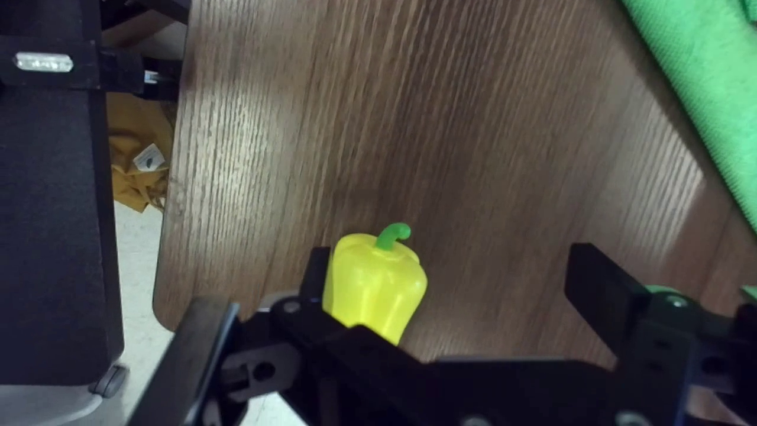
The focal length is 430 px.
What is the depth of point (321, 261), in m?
0.139
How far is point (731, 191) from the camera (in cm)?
23.8
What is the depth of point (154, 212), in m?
0.889
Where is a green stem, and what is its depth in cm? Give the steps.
Position in the image: (395, 232)
Edge pixels: (376, 247), (407, 224)
Size in pixels = √((407 − 376)² + (247 − 224)²) = 39 px
True size ≈ 1.9 cm
Distance from the camera = focal length × true size / size in pixels = 430 × 1.9 / 39 = 20.9 cm
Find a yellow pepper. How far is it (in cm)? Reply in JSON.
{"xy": [374, 290], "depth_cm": 19.4}
